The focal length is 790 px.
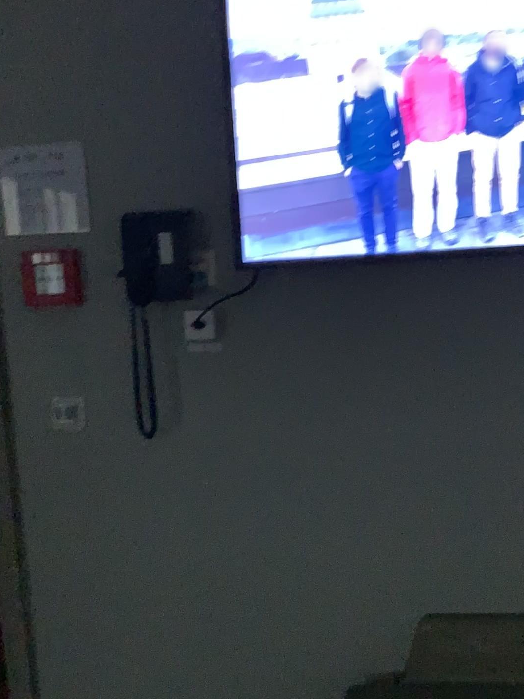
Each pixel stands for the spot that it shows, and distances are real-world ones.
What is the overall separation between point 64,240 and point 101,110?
1.05ft

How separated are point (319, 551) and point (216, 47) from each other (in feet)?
4.02

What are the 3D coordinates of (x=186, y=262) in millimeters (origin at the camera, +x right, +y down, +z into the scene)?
(-174, -201, 1848)

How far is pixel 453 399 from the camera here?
185 cm

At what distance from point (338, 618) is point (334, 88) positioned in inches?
49.6

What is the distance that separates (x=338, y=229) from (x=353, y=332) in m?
0.25

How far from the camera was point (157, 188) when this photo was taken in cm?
191

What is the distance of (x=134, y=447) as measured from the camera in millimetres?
1984

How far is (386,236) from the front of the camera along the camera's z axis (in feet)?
5.79

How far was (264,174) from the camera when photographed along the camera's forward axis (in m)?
1.80

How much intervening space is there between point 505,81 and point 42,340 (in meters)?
1.24

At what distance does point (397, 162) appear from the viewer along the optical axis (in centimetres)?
175

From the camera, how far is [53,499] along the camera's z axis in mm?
2031

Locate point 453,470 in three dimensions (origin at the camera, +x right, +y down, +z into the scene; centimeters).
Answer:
(46, 29, 187)

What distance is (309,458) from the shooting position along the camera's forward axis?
192 centimetres

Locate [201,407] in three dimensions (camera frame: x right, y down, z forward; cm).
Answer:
(-15, 14, 195)

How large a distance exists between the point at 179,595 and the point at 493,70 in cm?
145

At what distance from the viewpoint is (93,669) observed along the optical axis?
207 cm
